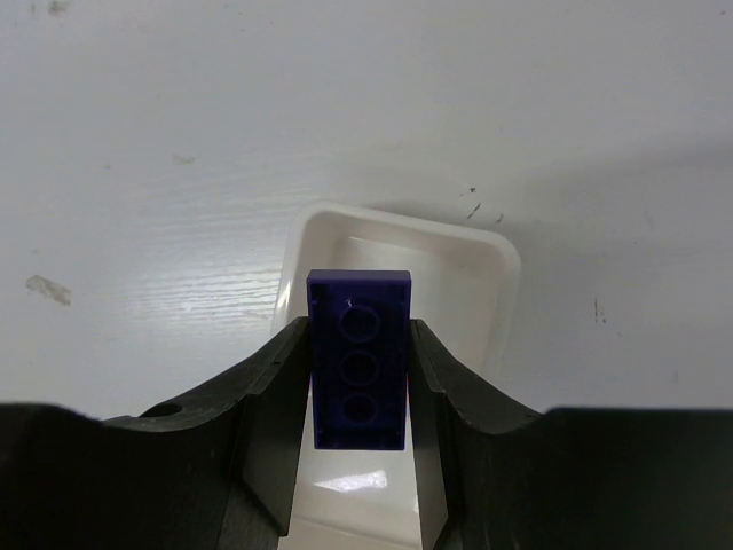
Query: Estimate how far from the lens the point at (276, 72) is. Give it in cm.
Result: 25.3 cm.
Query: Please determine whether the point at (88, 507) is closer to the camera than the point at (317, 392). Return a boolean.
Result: True
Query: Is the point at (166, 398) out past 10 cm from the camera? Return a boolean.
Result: True
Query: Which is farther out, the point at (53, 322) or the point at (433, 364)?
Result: The point at (53, 322).
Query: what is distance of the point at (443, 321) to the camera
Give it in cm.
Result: 24.3 cm.
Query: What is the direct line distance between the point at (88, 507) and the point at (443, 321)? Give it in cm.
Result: 21.3 cm.
